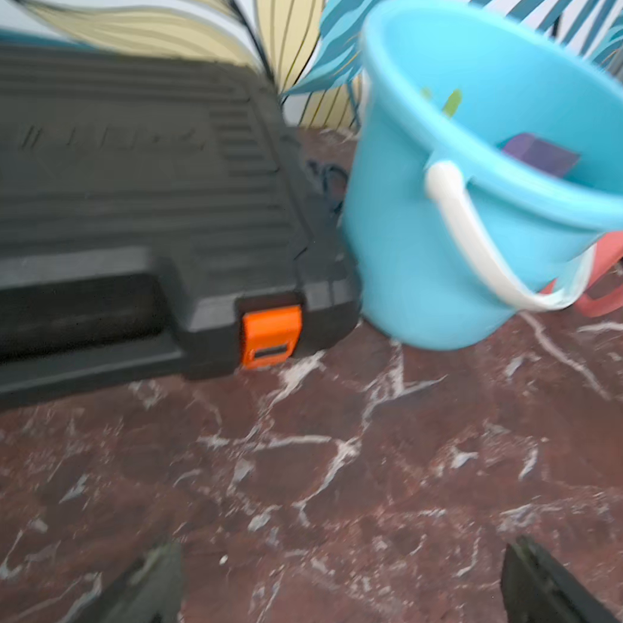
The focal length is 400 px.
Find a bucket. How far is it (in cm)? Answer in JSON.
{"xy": [464, 229], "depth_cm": 20.3}
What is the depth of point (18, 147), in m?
0.253
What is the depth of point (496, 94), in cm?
34.4
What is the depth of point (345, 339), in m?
0.340
